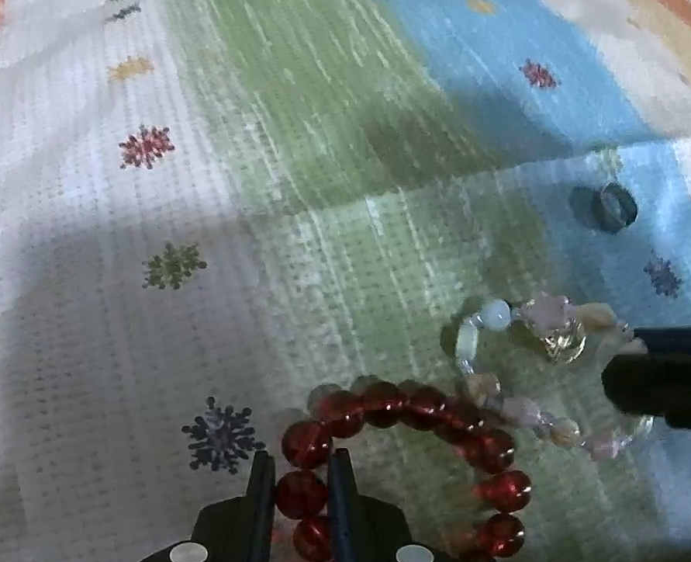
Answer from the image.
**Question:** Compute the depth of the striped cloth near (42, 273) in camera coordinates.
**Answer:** 0.14m

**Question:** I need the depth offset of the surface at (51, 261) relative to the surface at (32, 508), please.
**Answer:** 0.04m

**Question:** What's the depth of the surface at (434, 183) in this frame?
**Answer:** 0.18m

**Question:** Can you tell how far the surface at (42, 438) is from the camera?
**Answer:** 0.12m

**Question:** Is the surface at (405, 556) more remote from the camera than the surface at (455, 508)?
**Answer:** No

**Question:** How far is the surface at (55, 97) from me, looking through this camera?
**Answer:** 0.18m

